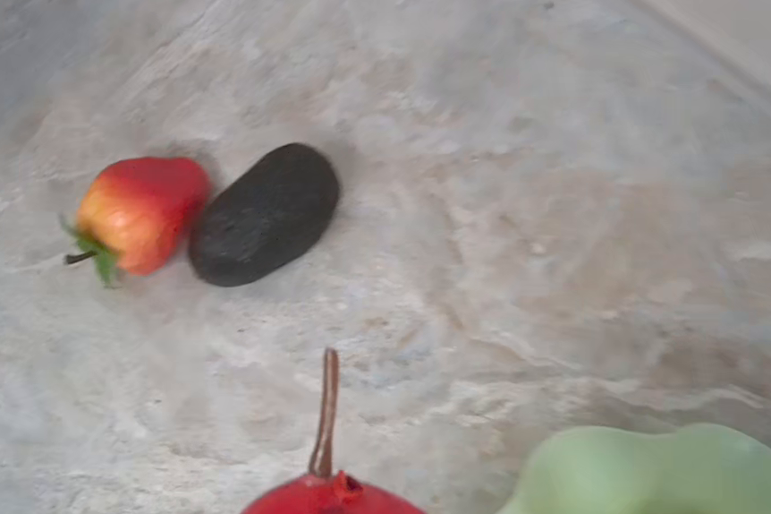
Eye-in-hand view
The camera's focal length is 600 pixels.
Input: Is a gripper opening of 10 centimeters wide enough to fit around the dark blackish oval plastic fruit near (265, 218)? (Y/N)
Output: Y
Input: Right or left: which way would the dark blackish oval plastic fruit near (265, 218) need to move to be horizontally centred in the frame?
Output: Right
